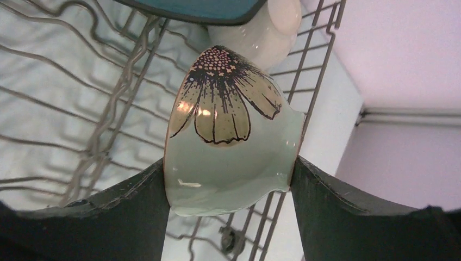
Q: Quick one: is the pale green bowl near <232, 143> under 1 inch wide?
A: no
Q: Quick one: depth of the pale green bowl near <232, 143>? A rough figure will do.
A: about 0.12 metres
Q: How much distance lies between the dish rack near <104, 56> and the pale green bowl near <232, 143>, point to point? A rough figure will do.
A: about 0.17 metres
